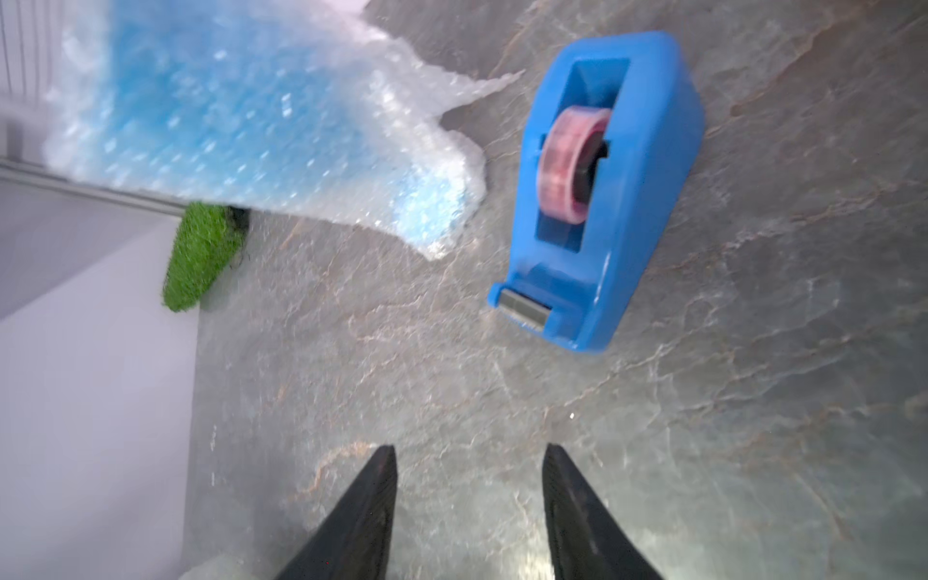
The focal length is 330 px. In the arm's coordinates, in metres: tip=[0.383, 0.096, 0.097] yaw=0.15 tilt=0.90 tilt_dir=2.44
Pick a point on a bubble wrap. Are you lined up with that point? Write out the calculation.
Bubble wrap: at (249, 103)
Where the gripper would land if it went straight down: (580, 417)
Offset right in the image ≈ -0.060 m
Offset up in the image ≈ 0.110 m
Image right, in the arm's axes = (cos(yaw), sin(yaw)) = (cos(0.15), sin(0.15)) = (0.989, 0.149)
Image up, in the arm's axes = (-sin(yaw), cos(yaw)) = (-0.149, 0.989)
Move = offset right × image right + offset up × image up = -0.060 × (0.989, 0.149) + 0.110 × (-0.149, 0.989) = (-0.076, 0.100) m
Target = tip + move = (0.383, 0.096) + (-0.076, 0.100) = (0.307, 0.196) m
Length of the move = √((-0.076)² + 0.100²) = 0.126 m
Lined up (within 0.02 m)? 0.126 ≥ 0.02, so no
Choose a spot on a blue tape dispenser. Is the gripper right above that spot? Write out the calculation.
Blue tape dispenser: at (616, 123)
Where the gripper would land if it went straight down: (580, 417)
Offset right in the image ≈ 0.038 m
Offset up in the image ≈ 0.104 m
Image right, in the arm's axes = (cos(yaw), sin(yaw)) = (cos(0.15), sin(0.15)) = (0.989, 0.149)
Image up, in the arm's axes = (-sin(yaw), cos(yaw)) = (-0.149, 0.989)
Move = offset right × image right + offset up × image up = 0.038 × (0.989, 0.149) + 0.104 × (-0.149, 0.989) = (0.022, 0.109) m
Target = tip + move = (0.383, 0.096) + (0.022, 0.109) = (0.405, 0.205) m
Length of the move = √(0.022² + 0.109²) = 0.111 m
Lined up (within 0.02 m)? 0.111 ≥ 0.02, so no
